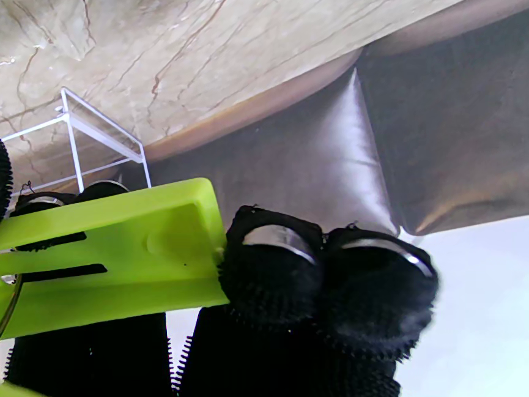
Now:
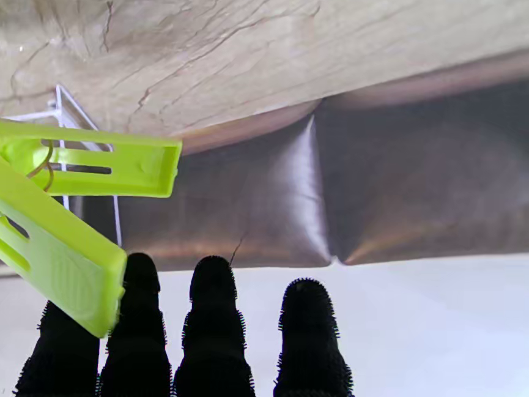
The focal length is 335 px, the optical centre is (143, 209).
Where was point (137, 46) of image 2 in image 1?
[127, 32]
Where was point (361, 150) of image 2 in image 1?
[420, 97]
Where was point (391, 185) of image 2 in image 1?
[463, 133]
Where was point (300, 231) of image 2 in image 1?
[355, 202]
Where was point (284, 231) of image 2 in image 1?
[336, 205]
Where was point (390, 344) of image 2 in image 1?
[484, 325]
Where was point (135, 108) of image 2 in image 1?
[151, 98]
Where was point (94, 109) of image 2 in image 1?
[109, 107]
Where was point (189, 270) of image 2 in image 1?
hidden
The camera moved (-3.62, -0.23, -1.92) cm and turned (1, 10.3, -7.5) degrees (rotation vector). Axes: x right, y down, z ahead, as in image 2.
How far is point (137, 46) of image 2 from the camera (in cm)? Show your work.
In image 1: (127, 32)
Lens distortion: small
Corrected for the turn = (127, 32) rotated by (-1, -10.3, 7.5) degrees = (89, 32)
Disparity in x = 89 - 137 = -48 px
Pixels from centre = 89 - 143 = -54 px
Depth = (focal length · move right - pixels from centre · move ahead) / disparity = (335 · (-3.62) - (-54) · (-1.92)) / (-48) = (-1212.7 - 103.68) / (-48) = -1316.38 / (-48) = 27.4 cm
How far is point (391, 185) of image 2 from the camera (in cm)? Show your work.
In image 1: (463, 133)
Lens distortion: too large to triangulate
Depth by eye ≈ 39.1 cm
